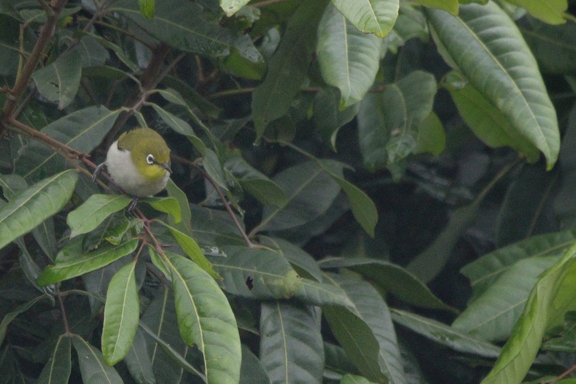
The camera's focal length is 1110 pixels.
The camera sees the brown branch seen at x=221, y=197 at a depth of 0.69 m.
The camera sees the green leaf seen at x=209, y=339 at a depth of 0.56 m.
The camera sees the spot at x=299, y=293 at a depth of 0.66 m.
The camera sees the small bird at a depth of 0.71 m.
